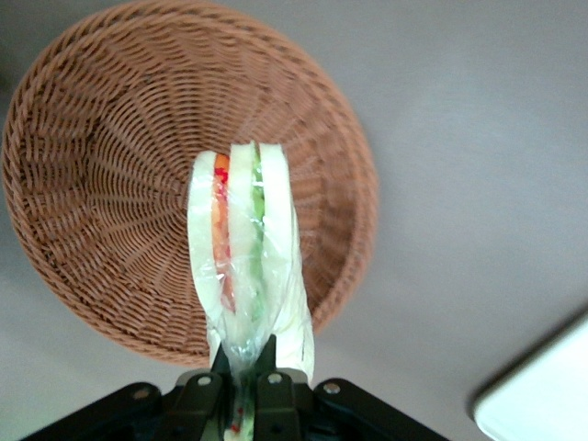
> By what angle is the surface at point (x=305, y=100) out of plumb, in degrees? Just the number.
28
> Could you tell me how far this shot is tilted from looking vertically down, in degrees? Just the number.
19
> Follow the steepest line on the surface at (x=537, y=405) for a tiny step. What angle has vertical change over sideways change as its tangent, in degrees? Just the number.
1
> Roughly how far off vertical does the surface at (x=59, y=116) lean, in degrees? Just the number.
33
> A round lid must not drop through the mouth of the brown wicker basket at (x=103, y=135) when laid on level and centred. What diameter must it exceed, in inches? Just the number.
10.5
